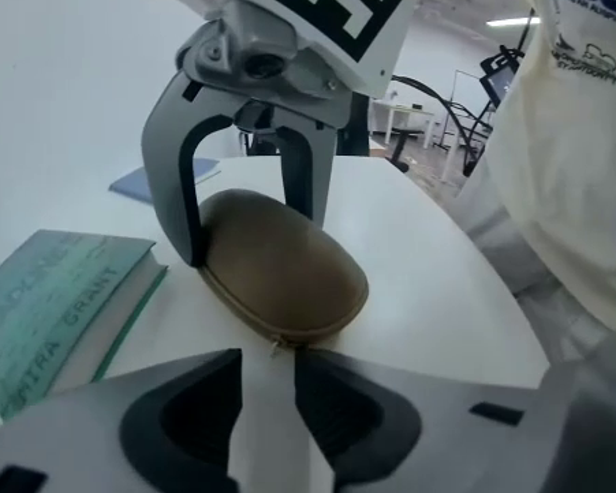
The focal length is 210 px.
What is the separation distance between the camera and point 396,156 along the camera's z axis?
1.38 meters

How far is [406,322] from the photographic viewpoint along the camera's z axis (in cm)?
14.9

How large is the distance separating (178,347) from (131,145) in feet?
1.80

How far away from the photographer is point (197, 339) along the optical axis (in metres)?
0.12

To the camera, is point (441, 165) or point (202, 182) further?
point (441, 165)

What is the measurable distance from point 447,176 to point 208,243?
11.617 feet

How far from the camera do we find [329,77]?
10.0 centimetres

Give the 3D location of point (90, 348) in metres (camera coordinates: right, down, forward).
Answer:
(-0.132, 0.065, 0.076)

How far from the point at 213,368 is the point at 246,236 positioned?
0.07 meters

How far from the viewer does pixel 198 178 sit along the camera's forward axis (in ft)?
1.03

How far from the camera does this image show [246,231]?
0.11 meters

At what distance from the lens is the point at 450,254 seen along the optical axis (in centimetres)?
21.7

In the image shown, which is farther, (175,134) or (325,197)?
(325,197)

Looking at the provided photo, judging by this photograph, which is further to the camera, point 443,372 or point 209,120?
point 443,372

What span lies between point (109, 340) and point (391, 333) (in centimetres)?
20.1

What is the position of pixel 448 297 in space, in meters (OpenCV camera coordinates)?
(0.128, 0.044, 0.172)

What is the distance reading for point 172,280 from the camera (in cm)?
15.6
